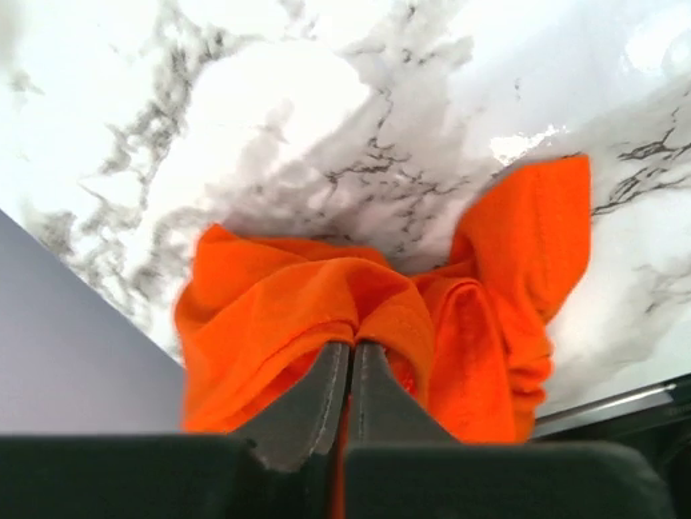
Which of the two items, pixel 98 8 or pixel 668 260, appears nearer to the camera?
pixel 668 260

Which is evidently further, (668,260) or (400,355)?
(668,260)

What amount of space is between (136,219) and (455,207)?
161 millimetres

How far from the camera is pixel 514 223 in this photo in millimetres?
184

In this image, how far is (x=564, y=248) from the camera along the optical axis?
184mm

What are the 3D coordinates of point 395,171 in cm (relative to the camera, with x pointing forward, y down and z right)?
(20.6, -3.4, 2.0)

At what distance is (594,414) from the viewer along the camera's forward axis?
24.2 cm

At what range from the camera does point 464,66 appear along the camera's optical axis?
17.6 centimetres

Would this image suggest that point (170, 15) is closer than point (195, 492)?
No

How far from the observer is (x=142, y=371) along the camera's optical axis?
0.347 metres

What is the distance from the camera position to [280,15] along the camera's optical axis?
18.7cm

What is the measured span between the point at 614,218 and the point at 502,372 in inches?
2.77

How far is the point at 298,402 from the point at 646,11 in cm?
14.9

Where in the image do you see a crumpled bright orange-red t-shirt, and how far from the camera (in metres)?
(508,287), 0.190 metres

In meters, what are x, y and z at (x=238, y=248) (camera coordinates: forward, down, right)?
(0.227, -0.004, -0.046)

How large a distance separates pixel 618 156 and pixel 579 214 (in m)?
0.023

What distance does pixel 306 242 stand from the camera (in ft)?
0.755

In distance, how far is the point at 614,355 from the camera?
22.0 cm
